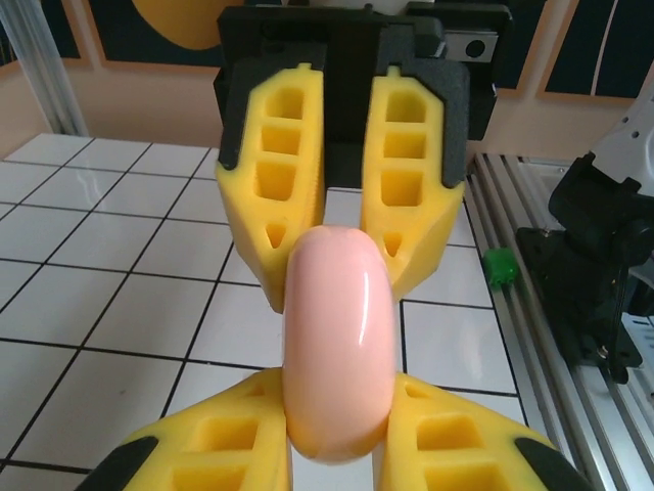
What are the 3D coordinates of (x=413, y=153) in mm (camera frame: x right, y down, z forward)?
(24, -26, 110)

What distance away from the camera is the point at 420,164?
10.3cm

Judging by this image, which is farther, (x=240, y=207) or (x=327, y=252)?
(x=240, y=207)

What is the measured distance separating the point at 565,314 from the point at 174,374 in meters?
0.389

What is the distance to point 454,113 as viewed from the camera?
0.351 feet

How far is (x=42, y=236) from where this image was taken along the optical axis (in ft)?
1.593

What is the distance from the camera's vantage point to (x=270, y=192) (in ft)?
0.368

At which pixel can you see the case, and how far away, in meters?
(340, 348), 0.066 meters

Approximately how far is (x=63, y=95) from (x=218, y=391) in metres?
0.627

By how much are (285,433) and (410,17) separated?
12.0 cm

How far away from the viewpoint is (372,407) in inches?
2.64

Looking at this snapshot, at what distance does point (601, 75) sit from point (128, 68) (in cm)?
74.2

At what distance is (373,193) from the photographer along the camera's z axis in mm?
102

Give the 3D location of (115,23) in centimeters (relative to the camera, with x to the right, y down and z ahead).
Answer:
(-32.5, -34.9, 62.1)

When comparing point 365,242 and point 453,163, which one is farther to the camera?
point 453,163

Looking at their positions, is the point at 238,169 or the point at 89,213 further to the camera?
the point at 89,213

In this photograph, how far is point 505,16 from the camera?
126 mm

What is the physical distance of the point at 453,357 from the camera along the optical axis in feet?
1.252
